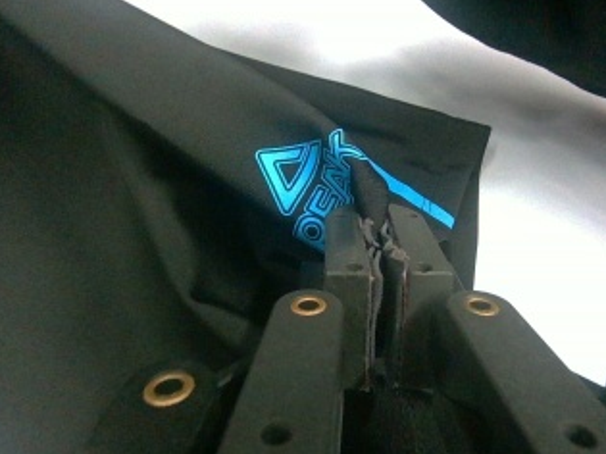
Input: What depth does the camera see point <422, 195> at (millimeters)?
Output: 172 mm
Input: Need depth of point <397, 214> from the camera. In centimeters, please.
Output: 10.9 cm
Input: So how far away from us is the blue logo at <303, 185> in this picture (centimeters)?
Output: 14.2 cm
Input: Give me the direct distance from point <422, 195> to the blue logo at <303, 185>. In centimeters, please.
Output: 5.9 cm
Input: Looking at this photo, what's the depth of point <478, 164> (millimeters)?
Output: 185 mm
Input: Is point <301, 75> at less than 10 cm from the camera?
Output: Nope
